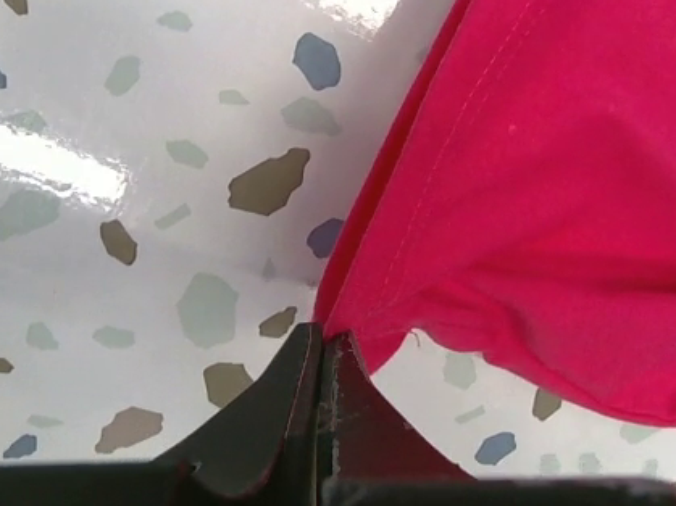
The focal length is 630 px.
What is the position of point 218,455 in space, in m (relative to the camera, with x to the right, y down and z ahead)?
(-0.014, 0.024, 0.077)

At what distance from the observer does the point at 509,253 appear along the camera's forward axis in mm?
193

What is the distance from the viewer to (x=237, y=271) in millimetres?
188

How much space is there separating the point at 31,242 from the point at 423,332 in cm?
11.9

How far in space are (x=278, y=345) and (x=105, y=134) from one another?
8.0 centimetres

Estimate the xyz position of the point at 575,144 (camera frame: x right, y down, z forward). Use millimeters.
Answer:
(72, -33, 186)

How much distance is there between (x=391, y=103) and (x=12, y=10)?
101mm

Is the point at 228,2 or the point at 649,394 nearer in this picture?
the point at 228,2

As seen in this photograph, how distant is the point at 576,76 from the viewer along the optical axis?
180 mm

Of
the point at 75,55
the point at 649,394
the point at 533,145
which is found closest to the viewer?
the point at 75,55

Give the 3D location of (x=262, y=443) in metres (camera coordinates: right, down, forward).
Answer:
(-0.010, 0.024, 0.081)

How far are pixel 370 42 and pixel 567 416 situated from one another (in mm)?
148

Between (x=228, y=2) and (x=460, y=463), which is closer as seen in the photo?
(x=228, y=2)

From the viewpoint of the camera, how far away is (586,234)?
19.7cm

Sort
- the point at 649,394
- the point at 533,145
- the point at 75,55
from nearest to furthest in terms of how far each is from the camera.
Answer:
the point at 75,55, the point at 533,145, the point at 649,394

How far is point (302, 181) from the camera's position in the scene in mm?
182

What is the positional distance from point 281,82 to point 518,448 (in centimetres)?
15.2

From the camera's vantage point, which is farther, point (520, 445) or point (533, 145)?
point (520, 445)

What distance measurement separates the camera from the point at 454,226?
18.4cm

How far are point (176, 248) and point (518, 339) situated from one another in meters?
0.11

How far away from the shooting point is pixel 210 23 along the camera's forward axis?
165mm

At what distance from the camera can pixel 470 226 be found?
0.606 feet

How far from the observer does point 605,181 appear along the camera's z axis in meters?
0.19
